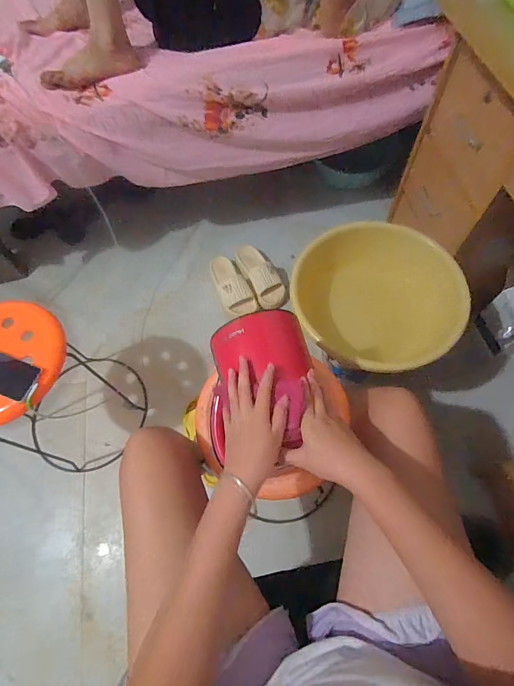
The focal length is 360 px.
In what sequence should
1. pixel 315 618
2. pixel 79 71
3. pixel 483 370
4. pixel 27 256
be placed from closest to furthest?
pixel 315 618 → pixel 79 71 → pixel 483 370 → pixel 27 256

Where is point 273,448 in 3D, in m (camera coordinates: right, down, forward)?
(0.021, 0.135, 0.463)

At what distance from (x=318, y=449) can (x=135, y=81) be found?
0.973 metres

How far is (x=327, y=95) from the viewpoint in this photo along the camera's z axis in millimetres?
955

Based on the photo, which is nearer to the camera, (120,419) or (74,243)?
(120,419)

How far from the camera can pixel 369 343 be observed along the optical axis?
0.978 m

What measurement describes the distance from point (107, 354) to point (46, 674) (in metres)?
0.824

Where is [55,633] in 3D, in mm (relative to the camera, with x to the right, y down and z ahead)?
(-499, 717, 899)

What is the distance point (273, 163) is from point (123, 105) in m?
0.434

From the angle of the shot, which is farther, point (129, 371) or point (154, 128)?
point (129, 371)

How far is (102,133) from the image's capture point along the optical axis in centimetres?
95.5

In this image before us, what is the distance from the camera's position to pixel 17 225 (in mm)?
1281

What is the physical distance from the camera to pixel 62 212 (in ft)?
4.308

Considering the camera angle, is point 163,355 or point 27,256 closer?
point 163,355

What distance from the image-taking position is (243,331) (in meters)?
0.563

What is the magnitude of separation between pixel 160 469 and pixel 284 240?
42.40 inches

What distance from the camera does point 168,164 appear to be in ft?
3.453

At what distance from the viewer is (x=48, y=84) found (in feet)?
2.875

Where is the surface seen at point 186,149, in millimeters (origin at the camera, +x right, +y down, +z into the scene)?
(-201, -550, 1033)

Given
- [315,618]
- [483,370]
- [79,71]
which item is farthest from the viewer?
[483,370]

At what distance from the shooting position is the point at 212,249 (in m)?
1.436

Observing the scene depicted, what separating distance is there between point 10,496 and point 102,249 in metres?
0.874

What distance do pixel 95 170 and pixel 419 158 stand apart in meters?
0.890
